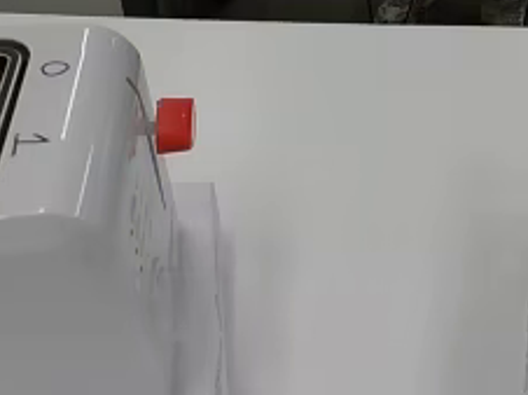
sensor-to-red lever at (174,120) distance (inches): 15
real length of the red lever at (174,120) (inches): 1
